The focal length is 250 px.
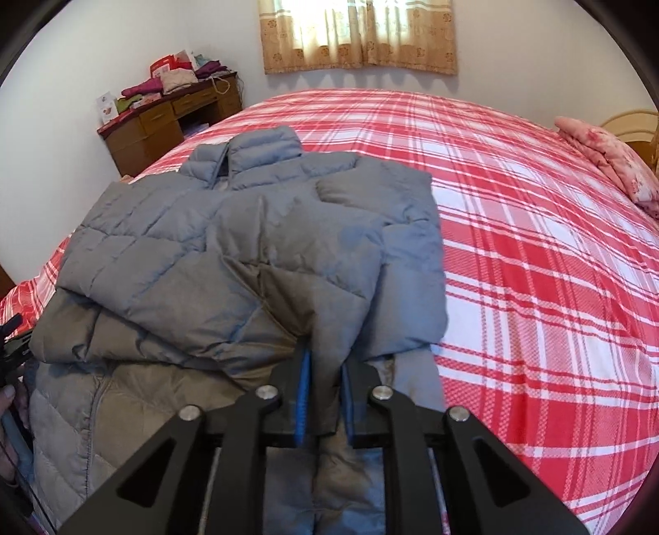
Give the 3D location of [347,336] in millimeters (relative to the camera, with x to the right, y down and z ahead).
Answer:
(11, 24, 109)

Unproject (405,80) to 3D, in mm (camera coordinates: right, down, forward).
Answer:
(635, -1538, 1405)

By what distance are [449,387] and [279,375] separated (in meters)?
0.107

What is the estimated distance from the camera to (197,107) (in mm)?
1434

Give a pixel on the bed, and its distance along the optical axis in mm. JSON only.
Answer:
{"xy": [535, 255], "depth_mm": 187}

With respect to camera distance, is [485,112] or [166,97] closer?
[485,112]

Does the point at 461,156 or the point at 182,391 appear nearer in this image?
the point at 182,391

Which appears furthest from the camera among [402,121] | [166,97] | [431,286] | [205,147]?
[166,97]

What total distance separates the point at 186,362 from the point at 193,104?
2.072 m

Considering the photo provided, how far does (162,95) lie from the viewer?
1.106 meters

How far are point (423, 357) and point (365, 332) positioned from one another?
34 millimetres

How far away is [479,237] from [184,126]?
2156mm

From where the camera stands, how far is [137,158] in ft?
4.060

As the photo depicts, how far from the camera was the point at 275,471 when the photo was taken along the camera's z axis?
0.092m

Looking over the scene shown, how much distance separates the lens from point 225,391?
0.394ft

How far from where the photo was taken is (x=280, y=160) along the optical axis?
31.4 centimetres

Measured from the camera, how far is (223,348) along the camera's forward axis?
12.4 cm

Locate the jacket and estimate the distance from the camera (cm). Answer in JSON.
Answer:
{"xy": [255, 246], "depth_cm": 15.0}

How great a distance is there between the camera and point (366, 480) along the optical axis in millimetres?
84

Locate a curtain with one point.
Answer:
(358, 37)
